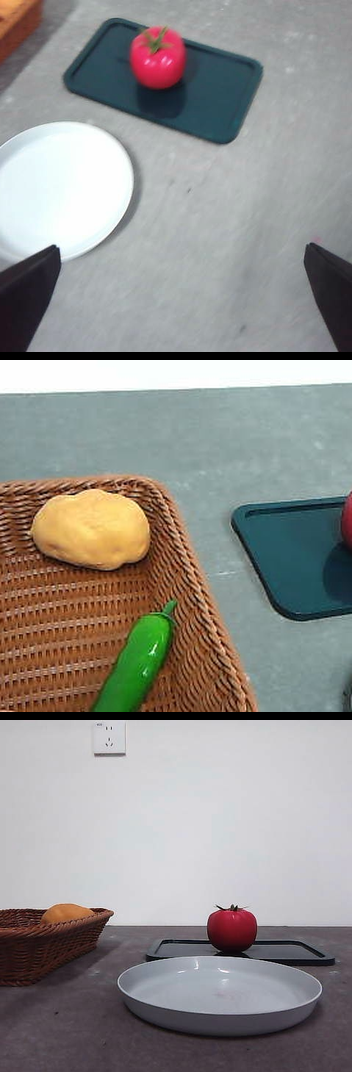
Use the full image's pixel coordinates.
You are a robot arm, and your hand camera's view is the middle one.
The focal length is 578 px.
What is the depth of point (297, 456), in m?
0.717
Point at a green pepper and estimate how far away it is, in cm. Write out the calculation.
Position in the image: (120, 691)
Endpoints: (102, 687), (136, 711)
Apparent size = sqrt((136 - 102)**2 + (711 - 687)**2) = 42 px
Actual size ~ 2.8 cm
Depth = focal length * actual size / apparent size = 578 * 2.8 / 42 = 38.5 cm
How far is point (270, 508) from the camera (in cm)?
61.7
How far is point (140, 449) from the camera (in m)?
0.678
